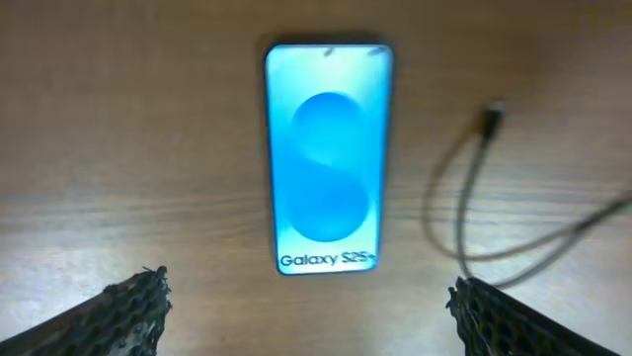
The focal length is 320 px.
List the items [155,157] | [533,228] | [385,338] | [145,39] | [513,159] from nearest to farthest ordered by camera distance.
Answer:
[145,39] → [155,157] → [513,159] → [533,228] → [385,338]

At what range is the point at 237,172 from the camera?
21.5 cm

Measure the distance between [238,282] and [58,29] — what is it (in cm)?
19.5

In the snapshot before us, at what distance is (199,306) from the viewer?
0.813ft

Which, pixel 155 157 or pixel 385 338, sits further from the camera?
pixel 385 338

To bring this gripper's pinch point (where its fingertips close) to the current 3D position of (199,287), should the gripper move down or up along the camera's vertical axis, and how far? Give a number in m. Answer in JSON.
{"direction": "down", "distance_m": 0.048}

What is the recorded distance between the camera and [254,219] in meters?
0.227

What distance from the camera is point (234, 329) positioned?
10.18 inches

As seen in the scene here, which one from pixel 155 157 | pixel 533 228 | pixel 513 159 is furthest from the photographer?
pixel 533 228

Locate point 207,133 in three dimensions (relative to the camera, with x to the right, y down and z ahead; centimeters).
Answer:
(-6.9, -2.9, 20.4)

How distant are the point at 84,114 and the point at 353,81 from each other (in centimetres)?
16.5

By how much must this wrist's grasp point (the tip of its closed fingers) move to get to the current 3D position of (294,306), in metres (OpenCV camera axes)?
(-0.017, 0.068, 0.161)

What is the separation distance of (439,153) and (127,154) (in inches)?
8.18

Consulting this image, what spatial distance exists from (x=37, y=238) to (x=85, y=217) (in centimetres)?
3.8

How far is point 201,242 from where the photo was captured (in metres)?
0.229

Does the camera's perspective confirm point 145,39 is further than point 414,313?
No

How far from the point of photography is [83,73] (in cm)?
18.6

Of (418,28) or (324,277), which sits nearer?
(418,28)

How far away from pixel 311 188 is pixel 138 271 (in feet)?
0.465

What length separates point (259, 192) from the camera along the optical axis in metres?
0.221

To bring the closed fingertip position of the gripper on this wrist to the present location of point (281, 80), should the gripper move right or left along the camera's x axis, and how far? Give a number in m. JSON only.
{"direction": "left", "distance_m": 0.020}

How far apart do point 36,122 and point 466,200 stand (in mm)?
290

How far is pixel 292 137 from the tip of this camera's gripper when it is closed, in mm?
124

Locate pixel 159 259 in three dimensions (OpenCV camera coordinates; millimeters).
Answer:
(-114, 58, 231)

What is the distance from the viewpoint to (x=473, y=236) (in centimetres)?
25.0

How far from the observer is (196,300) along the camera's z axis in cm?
24.6

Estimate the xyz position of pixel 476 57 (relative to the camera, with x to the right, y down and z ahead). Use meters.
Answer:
(0.102, -0.077, 0.204)
